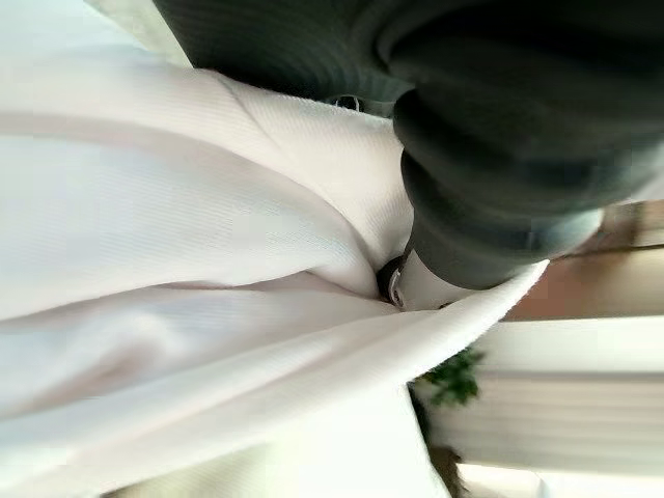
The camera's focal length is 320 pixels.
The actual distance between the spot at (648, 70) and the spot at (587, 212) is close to 1.7 inches.
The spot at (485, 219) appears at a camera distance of 3.7 inches.
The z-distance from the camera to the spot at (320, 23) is 3.3 inches.
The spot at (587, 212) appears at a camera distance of 3.4 inches.
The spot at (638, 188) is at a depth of 2.9 inches.
